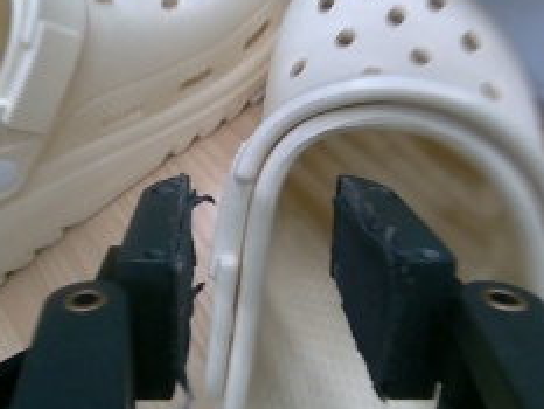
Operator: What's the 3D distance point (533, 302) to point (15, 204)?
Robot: 7.0in.
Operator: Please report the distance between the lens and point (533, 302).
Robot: 2.9in.
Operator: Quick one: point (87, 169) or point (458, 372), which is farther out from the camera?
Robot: Point (87, 169).
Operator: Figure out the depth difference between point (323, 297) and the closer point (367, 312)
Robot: 4.1in.
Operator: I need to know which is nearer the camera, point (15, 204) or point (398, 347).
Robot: Point (398, 347).
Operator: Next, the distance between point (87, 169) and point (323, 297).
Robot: 4.3in.
